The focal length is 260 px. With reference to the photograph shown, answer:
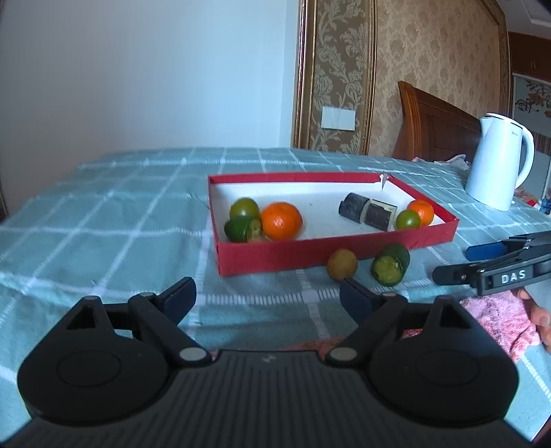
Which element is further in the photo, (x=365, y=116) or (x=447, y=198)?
(x=365, y=116)

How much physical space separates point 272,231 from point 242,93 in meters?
0.786

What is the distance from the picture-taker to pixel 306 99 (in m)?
0.878

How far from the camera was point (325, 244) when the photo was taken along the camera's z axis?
0.221 m

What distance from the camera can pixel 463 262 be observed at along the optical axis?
0.247 metres

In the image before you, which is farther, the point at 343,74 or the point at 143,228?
the point at 343,74

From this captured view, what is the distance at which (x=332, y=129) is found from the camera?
98.3cm

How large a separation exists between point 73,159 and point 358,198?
3.076 feet

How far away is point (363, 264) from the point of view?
0.243m

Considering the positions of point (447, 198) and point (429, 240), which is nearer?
point (429, 240)

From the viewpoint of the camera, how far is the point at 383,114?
3.663 ft

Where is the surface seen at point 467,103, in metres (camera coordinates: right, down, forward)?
(1.552, -0.903, 1.409)

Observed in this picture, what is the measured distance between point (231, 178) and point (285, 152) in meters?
0.347

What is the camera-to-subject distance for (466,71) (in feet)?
4.201

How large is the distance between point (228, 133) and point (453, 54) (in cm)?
166.6

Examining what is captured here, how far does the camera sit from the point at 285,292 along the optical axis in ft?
0.667

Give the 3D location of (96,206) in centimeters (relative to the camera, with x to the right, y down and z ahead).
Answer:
(-25.9, -1.9, 32.1)
